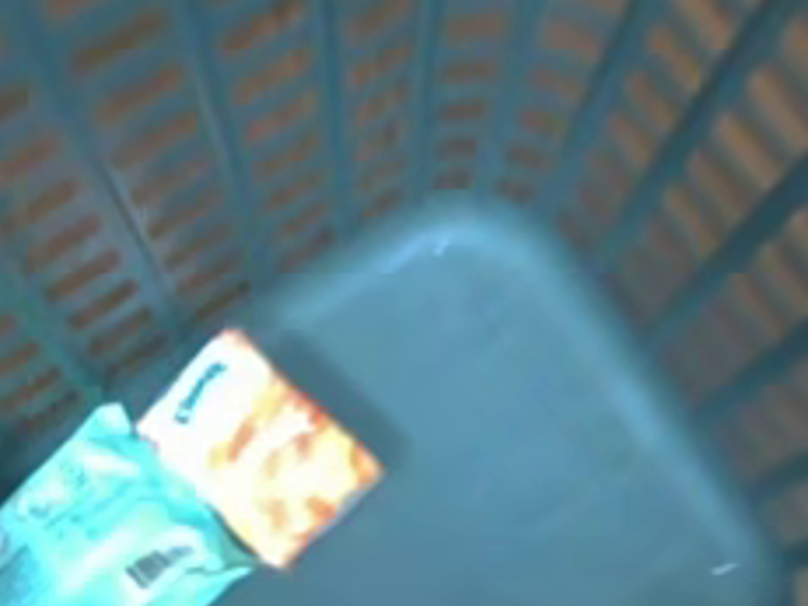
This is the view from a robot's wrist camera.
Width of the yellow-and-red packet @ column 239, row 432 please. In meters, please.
Around 0.05 m across.
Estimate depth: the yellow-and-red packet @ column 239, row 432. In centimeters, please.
About 40 cm.
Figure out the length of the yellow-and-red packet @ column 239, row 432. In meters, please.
0.08 m.
